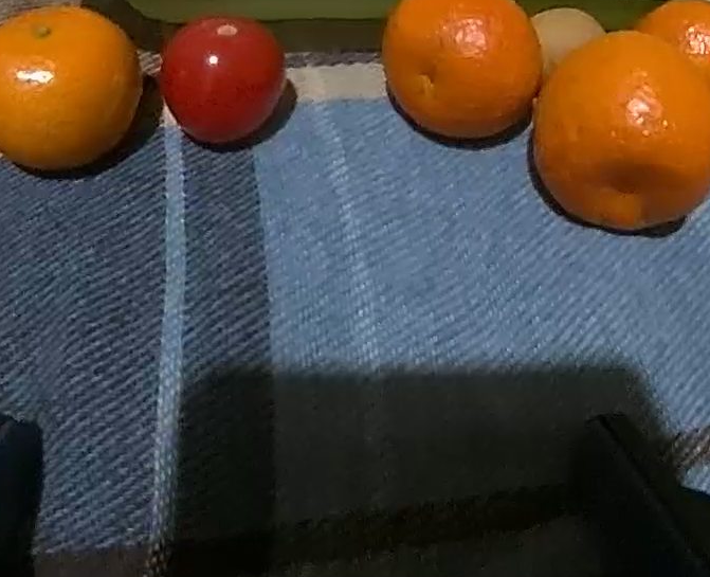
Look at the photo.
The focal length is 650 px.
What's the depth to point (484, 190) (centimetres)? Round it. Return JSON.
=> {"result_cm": 15}
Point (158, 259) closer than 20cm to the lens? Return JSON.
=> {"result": true}
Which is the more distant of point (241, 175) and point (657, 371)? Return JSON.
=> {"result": "point (241, 175)"}
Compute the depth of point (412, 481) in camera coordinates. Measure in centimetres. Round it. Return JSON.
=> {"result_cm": 11}
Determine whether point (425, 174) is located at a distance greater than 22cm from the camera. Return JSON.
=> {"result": false}
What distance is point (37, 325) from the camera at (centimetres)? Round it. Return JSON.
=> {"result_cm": 12}
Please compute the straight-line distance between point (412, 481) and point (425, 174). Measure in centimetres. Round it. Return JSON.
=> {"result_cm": 7}
